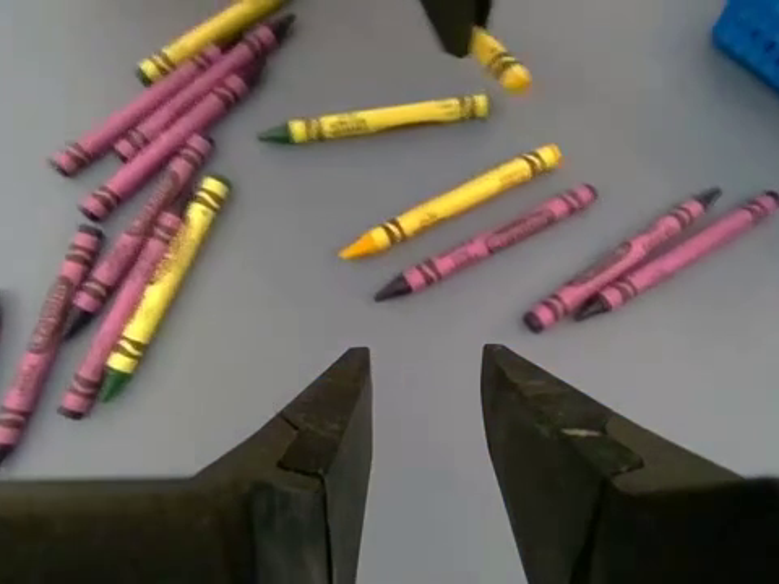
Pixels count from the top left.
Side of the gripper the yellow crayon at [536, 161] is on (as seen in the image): right
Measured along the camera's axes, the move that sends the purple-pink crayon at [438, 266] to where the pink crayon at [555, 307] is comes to 4.1 cm to the right, 1.5 cm down and 0.3 cm back.
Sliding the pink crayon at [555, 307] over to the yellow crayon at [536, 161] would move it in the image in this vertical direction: up.
